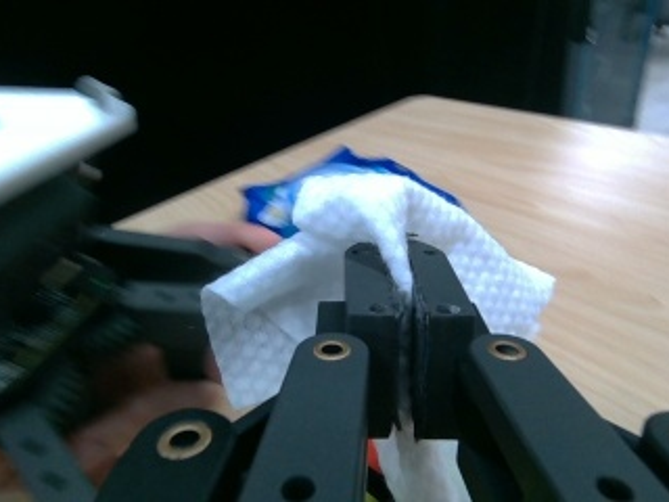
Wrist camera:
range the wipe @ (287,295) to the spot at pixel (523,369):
7 centimeters
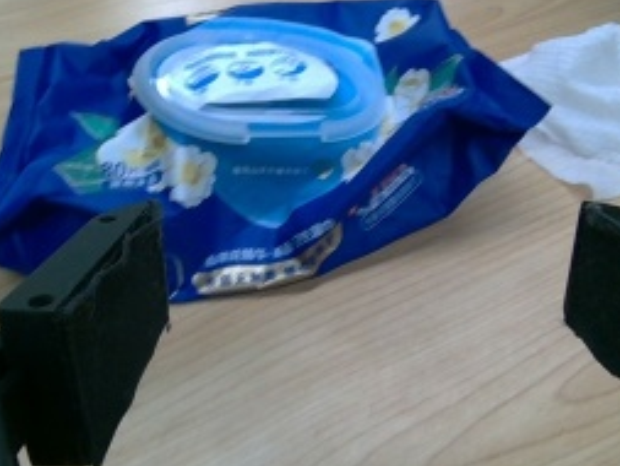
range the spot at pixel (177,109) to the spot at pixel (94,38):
17 centimeters
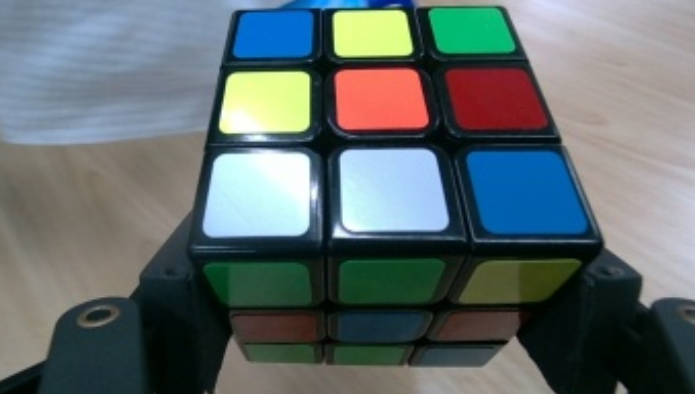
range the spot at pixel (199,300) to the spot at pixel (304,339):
3 centimeters
